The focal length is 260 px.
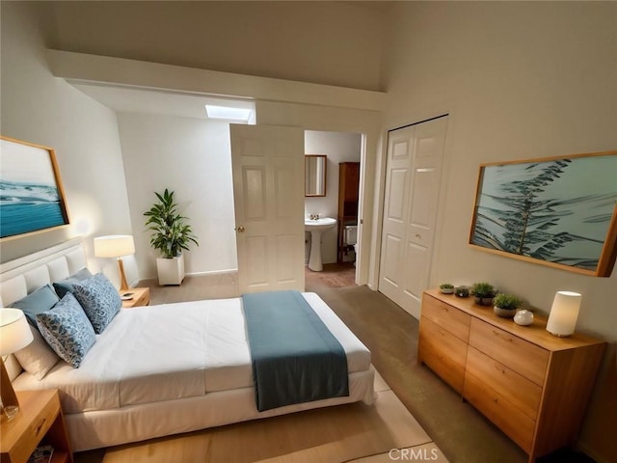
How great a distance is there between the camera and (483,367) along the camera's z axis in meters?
1.61

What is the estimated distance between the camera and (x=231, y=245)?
4164 millimetres

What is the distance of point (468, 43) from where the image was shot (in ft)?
6.94

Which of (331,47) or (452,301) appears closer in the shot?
(452,301)

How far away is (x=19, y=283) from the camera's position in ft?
4.88

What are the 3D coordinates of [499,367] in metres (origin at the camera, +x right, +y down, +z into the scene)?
(1.13, 0.80, 1.51)

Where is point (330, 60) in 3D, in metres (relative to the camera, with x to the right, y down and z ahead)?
(0.26, -2.02, 3.02)

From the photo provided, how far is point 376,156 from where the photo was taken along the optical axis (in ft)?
11.0

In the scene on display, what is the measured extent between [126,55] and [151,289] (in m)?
2.72

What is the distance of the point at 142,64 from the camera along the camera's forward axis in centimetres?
237

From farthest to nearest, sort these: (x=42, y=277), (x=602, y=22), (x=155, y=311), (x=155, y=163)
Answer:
(x=155, y=163) → (x=155, y=311) → (x=42, y=277) → (x=602, y=22)

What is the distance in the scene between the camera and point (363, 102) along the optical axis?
10.2ft

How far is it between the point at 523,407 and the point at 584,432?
46 centimetres

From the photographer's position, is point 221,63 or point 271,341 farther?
point 221,63

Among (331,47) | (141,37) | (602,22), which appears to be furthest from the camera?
(331,47)

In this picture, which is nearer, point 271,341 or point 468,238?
point 271,341

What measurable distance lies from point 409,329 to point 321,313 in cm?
114

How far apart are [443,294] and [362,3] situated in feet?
10.8

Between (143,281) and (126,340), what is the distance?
246 cm

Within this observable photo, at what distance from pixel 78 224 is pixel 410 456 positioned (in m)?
3.14

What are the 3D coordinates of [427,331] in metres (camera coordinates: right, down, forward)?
(0.94, 0.79, 2.03)

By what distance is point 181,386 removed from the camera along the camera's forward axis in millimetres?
1439

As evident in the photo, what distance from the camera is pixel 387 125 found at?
10.3 feet
